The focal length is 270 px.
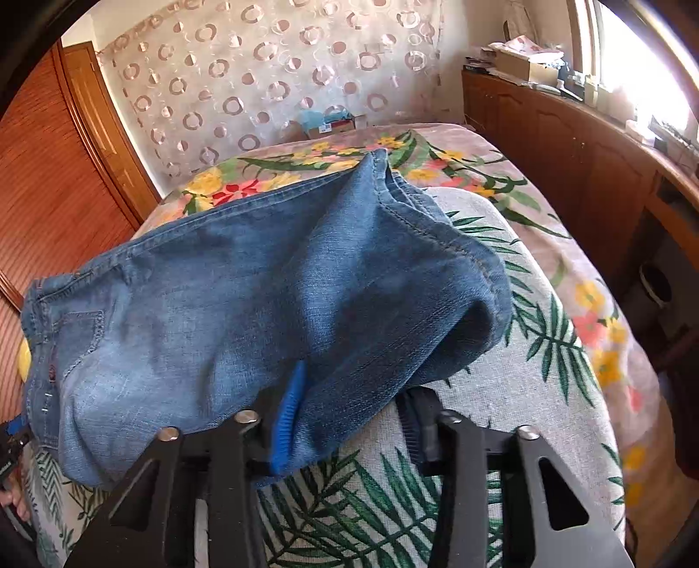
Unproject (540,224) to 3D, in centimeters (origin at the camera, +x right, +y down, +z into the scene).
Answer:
(50.2, -20.9, 57.0)

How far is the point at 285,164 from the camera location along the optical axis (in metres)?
1.083

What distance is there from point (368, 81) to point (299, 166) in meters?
1.021

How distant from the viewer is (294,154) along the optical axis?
112.8 centimetres

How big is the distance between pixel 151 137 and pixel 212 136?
516 millimetres

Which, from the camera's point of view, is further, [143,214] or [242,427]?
[143,214]

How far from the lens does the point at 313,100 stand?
1.500 meters

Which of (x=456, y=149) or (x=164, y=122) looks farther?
(x=164, y=122)

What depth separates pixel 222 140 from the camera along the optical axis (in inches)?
63.44

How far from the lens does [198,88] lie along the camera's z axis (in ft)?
4.164

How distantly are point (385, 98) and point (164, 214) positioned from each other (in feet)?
5.000

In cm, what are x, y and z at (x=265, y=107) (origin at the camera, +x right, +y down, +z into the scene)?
(-52.5, -132.8, 149.0)

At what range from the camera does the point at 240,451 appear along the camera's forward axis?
0.211 feet

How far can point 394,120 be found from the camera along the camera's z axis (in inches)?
63.34

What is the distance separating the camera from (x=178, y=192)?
109.1 centimetres

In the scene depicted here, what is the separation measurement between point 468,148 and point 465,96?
998 millimetres

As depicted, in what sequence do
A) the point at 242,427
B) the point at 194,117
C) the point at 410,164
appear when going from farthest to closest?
the point at 194,117, the point at 410,164, the point at 242,427
